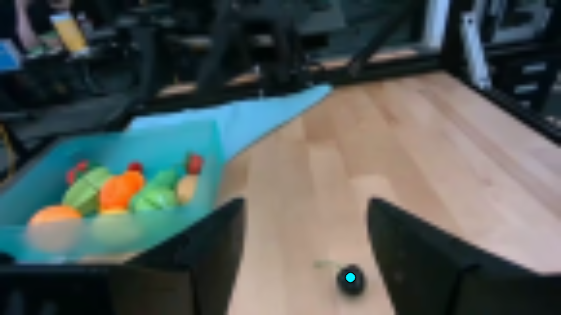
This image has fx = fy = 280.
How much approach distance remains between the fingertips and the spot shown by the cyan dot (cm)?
10.0
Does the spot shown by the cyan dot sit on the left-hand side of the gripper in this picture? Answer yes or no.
No.
